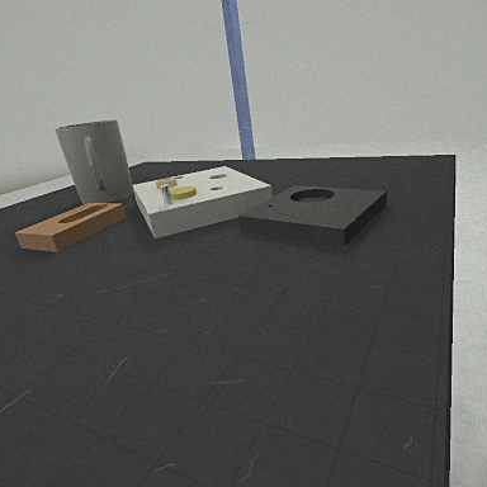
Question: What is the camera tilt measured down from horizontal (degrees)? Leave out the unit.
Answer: 23

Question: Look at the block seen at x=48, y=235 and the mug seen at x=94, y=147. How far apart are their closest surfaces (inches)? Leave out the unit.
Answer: 1.5

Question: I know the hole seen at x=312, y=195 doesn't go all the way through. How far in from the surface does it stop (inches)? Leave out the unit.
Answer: 0.4

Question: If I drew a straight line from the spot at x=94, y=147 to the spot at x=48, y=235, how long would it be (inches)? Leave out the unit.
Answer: 8.0

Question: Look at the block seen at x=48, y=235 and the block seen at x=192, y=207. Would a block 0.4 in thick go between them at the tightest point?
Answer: Yes.

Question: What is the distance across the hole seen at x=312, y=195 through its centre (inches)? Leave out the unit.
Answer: 2.1

